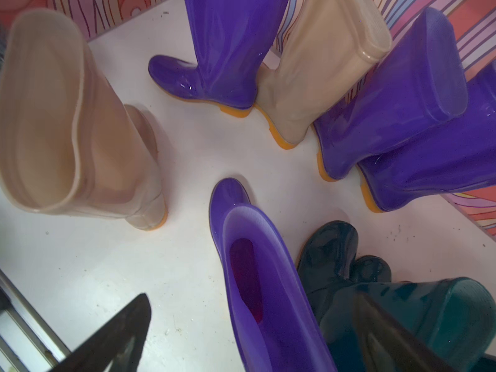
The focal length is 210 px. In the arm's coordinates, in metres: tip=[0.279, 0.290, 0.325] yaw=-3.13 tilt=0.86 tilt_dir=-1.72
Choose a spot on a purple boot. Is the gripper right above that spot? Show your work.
Purple boot: pixel (233, 26)
Spot straight below the gripper: (222, 282)
Error right in the image ≈ -0.015 m (as if seen from straight overhead; perspective puts the point's pixel right of the landing spot)
Error up in the image ≈ 0.331 m
Image right, in the arm's axes = (cos(yaw), sin(yaw)) = (cos(-3.13), sin(-3.13)) = (-1.000, -0.012)
Image up, in the arm's axes = (-sin(yaw), cos(yaw)) = (0.012, -1.000)
Move = error right × image right + error up × image up = -0.015 × (-1.000, -0.012) + 0.331 × (0.012, -1.000) = (0.019, -0.331) m
Goal = tip + move = (0.279, 0.290) + (0.019, -0.331) = (0.298, -0.041) m
Distance to move = √(0.019² + (-0.331)²) = 0.332 m
Lined up (within 0.02 m)? 0.332 ≥ 0.02, so no
